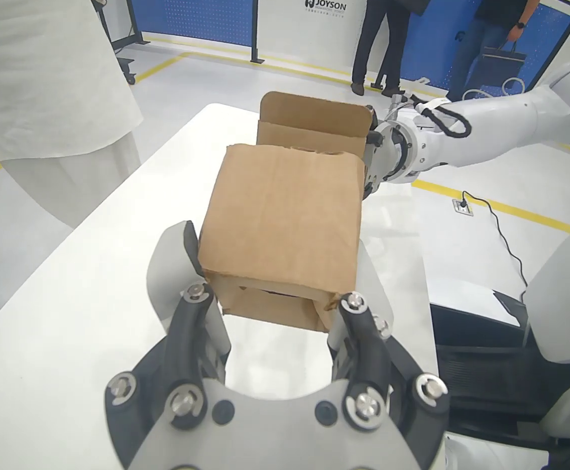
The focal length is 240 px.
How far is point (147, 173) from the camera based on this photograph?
19.06 inches

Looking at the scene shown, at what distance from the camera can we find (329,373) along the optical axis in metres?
0.297

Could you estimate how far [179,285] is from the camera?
9.4 centimetres

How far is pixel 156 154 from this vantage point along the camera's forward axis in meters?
0.526

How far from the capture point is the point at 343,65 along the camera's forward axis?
2.727 metres

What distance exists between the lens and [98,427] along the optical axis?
221mm

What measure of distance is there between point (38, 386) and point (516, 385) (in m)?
0.906

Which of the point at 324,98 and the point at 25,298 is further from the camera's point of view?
the point at 324,98

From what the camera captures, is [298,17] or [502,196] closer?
[502,196]

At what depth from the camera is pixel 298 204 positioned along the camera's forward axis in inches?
4.51

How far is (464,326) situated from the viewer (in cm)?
66.6

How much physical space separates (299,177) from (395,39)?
2.763 metres

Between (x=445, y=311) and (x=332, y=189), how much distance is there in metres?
0.741

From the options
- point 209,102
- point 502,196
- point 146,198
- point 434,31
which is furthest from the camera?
point 434,31

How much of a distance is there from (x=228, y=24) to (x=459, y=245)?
3.207 m

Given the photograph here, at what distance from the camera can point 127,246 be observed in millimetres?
368

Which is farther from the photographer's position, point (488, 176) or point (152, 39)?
point (152, 39)

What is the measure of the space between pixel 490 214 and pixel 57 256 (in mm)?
2098

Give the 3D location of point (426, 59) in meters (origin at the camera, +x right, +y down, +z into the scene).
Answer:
(1.480, -1.839, 2.491)

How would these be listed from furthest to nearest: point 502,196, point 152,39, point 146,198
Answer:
point 152,39 > point 502,196 > point 146,198

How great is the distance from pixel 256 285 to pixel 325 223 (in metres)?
0.041

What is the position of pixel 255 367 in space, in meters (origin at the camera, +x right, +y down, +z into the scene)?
(-0.036, 0.164, 0.287)

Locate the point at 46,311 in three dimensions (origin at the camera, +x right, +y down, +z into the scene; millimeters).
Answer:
(-313, 99, 286)
